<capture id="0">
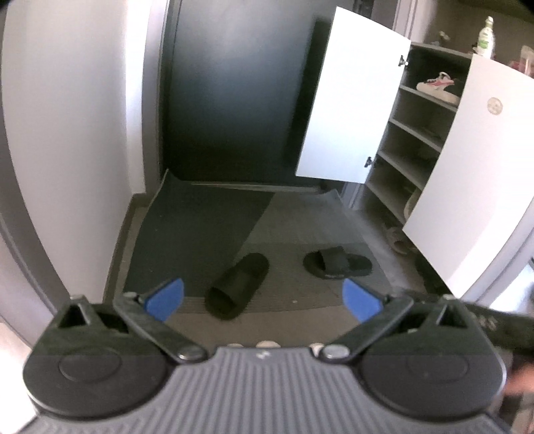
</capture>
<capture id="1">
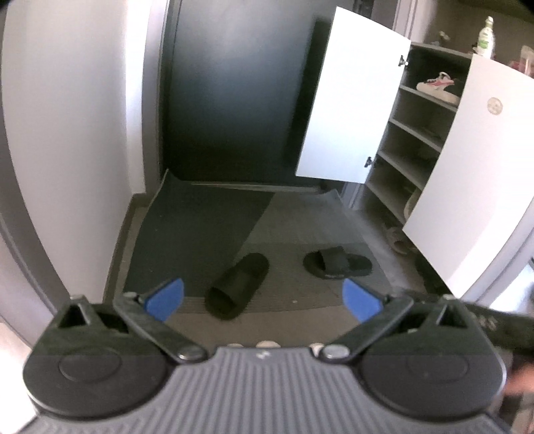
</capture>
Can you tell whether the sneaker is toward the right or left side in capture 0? Right
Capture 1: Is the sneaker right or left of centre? Right
